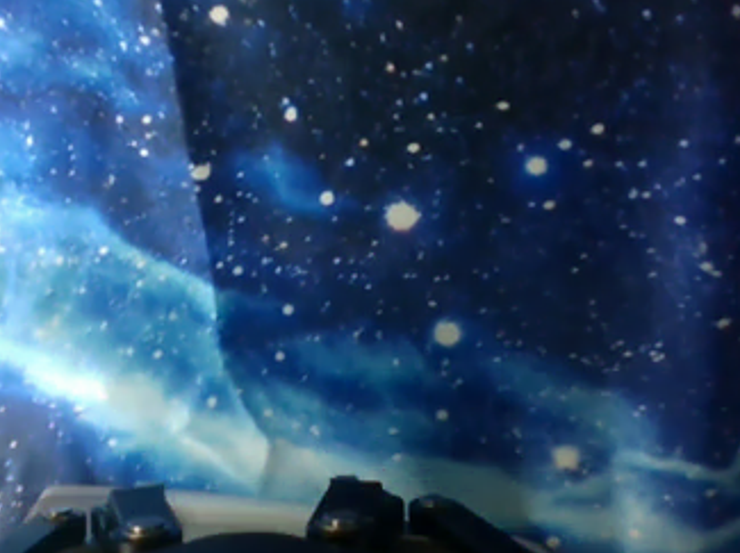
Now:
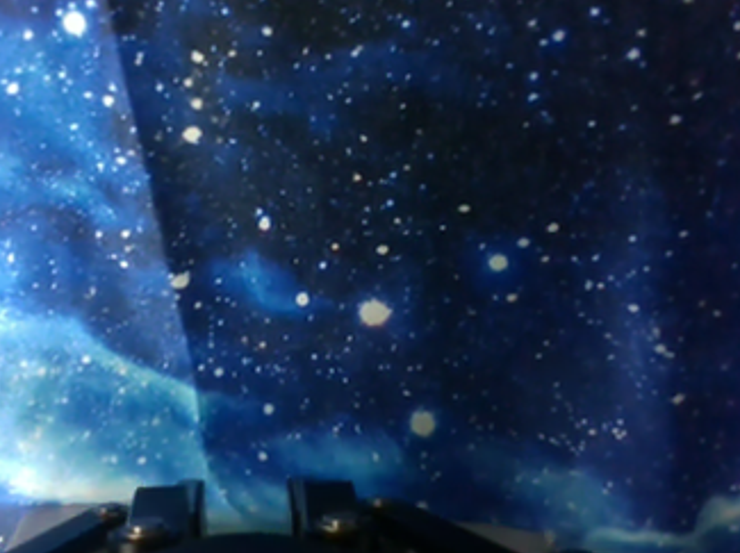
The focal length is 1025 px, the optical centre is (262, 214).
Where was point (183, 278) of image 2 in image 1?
[204, 170]
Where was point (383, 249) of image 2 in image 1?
[414, 147]
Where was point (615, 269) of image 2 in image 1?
[663, 177]
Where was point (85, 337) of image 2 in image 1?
[103, 228]
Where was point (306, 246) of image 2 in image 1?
[333, 141]
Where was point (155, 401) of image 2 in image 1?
[173, 296]
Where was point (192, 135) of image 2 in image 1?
[219, 15]
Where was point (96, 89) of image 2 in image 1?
out of view
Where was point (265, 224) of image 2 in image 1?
[291, 115]
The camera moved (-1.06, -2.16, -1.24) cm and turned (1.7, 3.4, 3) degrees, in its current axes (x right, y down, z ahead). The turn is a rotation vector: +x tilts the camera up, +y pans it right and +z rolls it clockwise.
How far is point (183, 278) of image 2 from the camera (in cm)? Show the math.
Match in image 1: (204, 170)
Lens distortion: small
With the camera's turn undone = (204, 170) rotated by (-1.7, -3.4, -3) degrees = (141, 205)
Disparity in y = 205 - 278 = -73 px
Pixels from centre = 205 - 214 = -9 px
Depth = (focal length × move down - pixels from centre × move ahead) / disparity = (1025 × (-2.16) - (-9) × (-1.24)) / (-73) = (-2214 - 11.16) / (-73) = -2225.16 / (-73) = 30.5 cm
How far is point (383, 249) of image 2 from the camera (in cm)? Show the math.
Match in image 1: (414, 147)
Lens distortion: small
With the camera's turn undone = (414, 147) rotated by (-1.7, -3.4, -3) degrees = (349, 172)
Disparity in y = 172 - 249 = -77 px
Pixels from centre = 172 - 214 = -42 px
Depth = (focal length × move down - pixels from centre × move ahead) / disparity = (1025 × (-2.16) - (-42) × (-1.24)) / (-77) = (-2214 - 52.08) / (-77) = -2266.08 / (-77) = 29.4 cm
